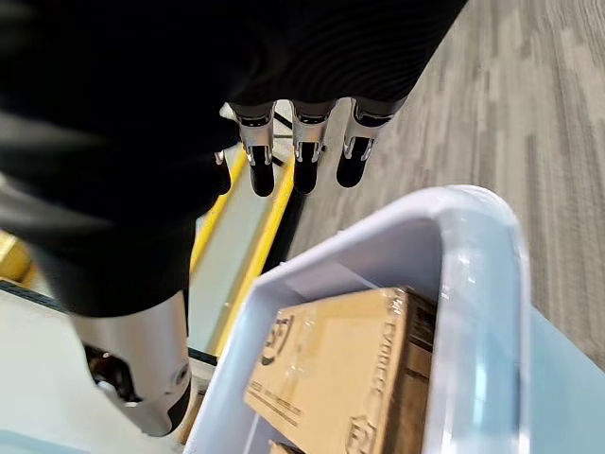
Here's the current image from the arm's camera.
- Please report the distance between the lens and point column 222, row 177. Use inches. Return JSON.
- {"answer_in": 3.2}
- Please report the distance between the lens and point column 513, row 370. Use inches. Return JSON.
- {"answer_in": 4.0}
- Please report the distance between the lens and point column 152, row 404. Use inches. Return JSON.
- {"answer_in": 3.7}
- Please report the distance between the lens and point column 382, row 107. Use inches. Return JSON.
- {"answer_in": 4.3}
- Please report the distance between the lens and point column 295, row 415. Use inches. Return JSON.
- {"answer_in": 9.5}
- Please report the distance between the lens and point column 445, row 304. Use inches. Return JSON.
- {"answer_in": 4.7}
